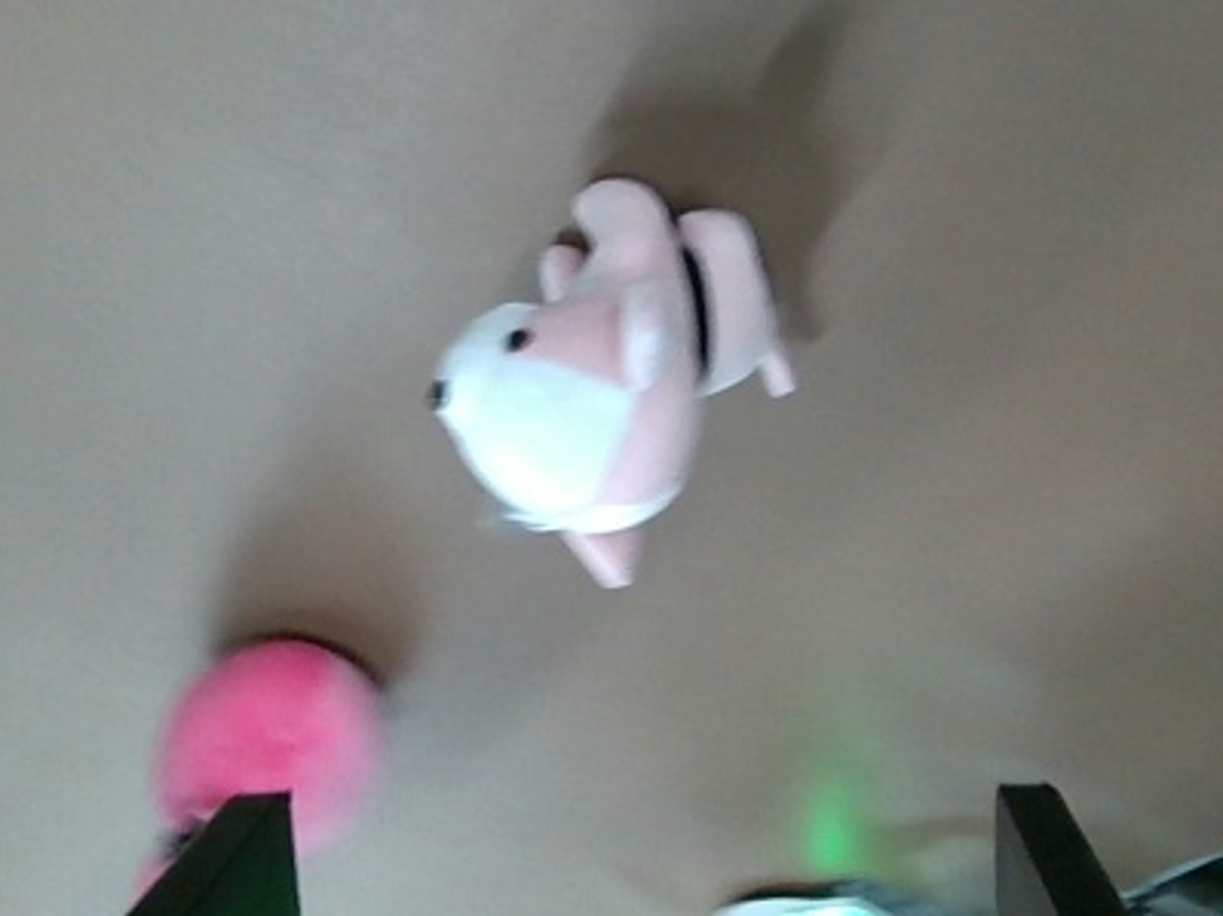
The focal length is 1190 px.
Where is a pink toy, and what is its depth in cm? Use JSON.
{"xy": [274, 736], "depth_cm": 80.9}
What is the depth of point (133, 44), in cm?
56.5
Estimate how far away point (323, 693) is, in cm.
84.1
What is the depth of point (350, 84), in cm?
56.7
